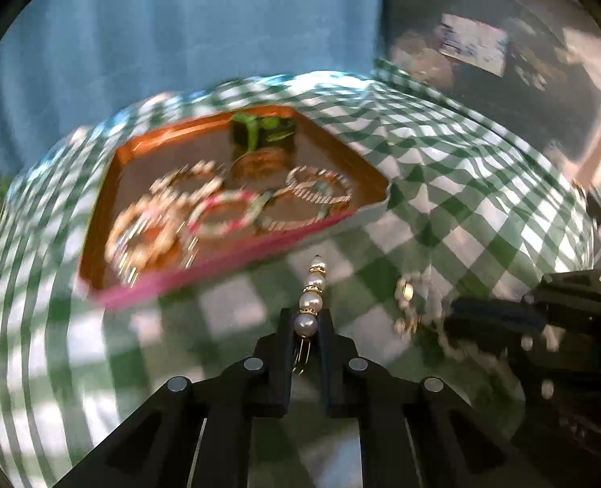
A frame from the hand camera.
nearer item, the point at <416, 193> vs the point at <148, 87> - the point at <416, 193>
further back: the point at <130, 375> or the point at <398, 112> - the point at <398, 112>
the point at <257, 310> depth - 5 inches
